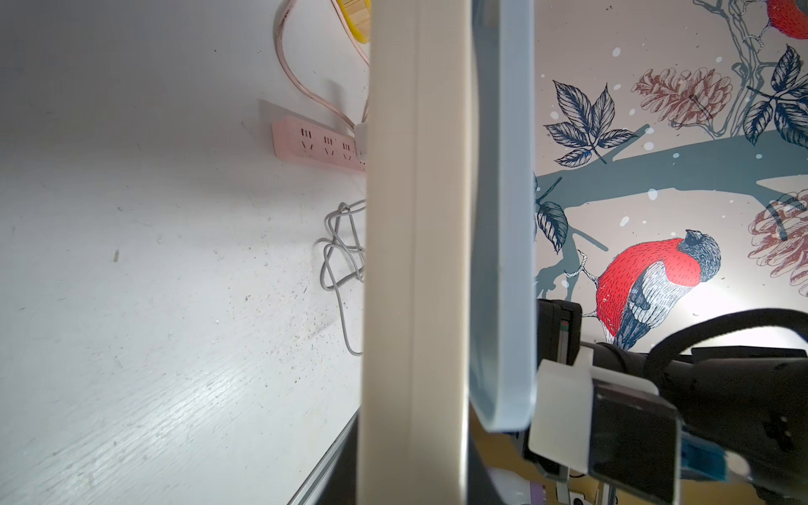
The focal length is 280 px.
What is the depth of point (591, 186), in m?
0.709
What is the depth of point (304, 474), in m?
0.343
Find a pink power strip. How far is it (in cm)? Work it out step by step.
Pixel: (307, 144)
Endpoints: (315, 165), (321, 127)
Span in the image = √((321 − 315)² + (165 − 127)²) = 38 px
Real span ≈ 5.0 cm
Depth = focal length × real span ÷ span in the image = 280 × 5.0 ÷ 38 = 36.8 cm
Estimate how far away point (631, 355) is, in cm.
19.5
